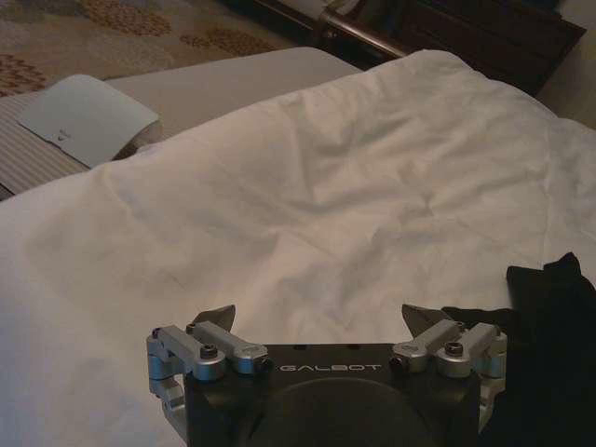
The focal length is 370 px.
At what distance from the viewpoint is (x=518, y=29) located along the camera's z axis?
2.408m

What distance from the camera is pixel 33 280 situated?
22.7cm

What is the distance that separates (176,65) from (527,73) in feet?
7.486

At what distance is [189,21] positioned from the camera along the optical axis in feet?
8.465

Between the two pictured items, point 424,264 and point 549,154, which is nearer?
point 424,264

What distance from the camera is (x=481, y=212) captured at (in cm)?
55.0

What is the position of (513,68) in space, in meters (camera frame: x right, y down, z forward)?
(1.466, -1.102, 2.511)

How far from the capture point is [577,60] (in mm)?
2702

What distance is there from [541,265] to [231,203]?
0.419m

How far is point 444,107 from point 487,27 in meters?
2.114

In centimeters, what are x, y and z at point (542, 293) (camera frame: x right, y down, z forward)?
(24.9, 6.7, 37.6)

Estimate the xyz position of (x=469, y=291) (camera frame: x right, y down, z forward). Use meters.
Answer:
(0.185, 0.069, 0.401)

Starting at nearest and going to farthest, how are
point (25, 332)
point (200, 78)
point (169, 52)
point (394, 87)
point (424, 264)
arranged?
point (25, 332) → point (424, 264) → point (394, 87) → point (200, 78) → point (169, 52)

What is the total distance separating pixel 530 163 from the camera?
763mm

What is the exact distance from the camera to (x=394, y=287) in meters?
0.373

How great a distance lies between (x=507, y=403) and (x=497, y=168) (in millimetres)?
514

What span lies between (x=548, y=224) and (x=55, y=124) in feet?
2.705

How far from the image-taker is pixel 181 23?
2.509m

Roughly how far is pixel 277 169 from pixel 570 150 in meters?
0.940

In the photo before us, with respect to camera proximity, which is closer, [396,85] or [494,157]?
[494,157]

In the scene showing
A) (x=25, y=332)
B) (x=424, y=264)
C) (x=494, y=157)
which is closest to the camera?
(x=25, y=332)

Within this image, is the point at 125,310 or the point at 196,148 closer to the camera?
the point at 125,310

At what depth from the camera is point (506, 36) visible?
2456 mm
